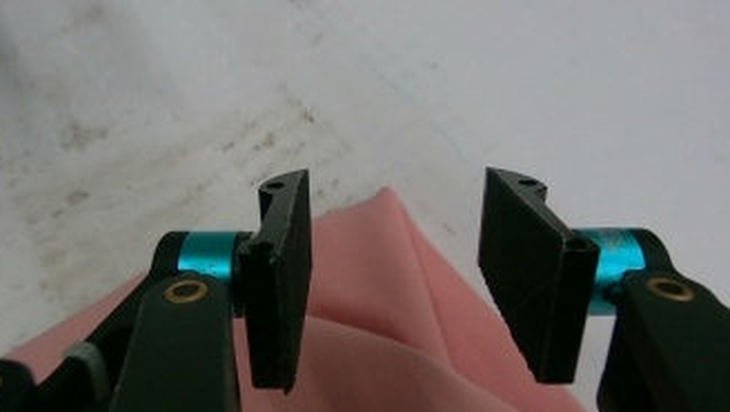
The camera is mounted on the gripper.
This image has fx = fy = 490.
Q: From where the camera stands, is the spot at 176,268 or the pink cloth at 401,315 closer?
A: That would be the spot at 176,268.
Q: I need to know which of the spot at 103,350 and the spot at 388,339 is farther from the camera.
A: The spot at 388,339 is the more distant one.
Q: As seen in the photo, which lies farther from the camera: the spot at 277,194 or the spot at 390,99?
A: The farther one is the spot at 390,99.
